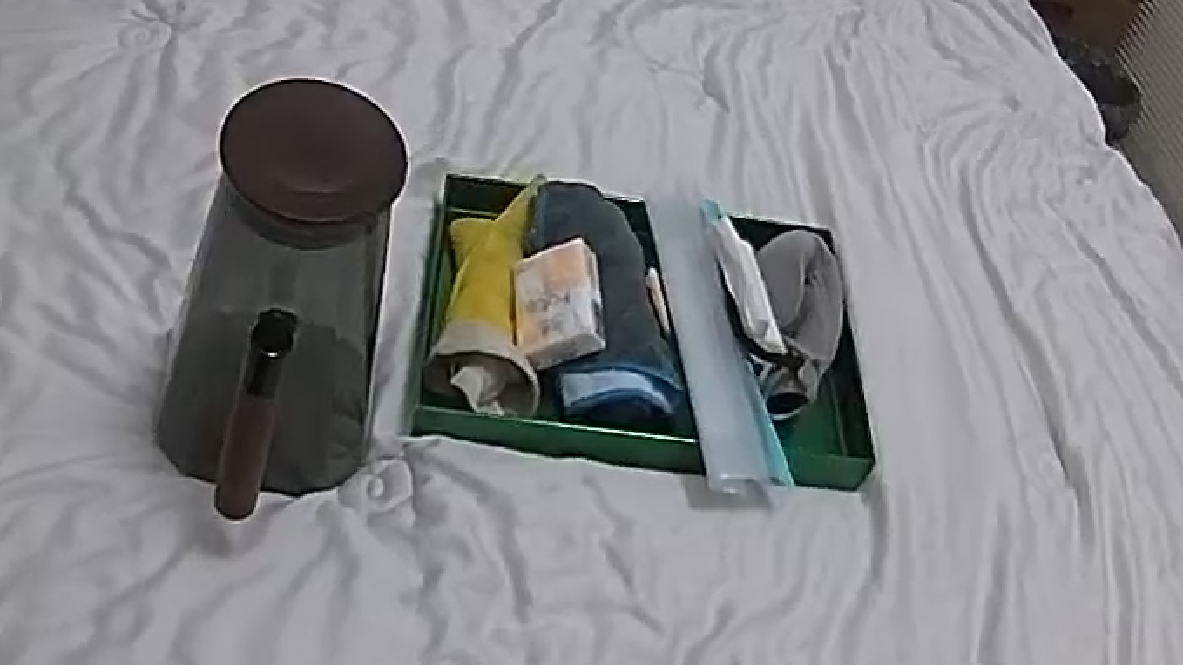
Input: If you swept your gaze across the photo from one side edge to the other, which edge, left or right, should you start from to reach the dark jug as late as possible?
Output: Right
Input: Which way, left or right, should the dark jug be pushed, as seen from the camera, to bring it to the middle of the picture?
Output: Right
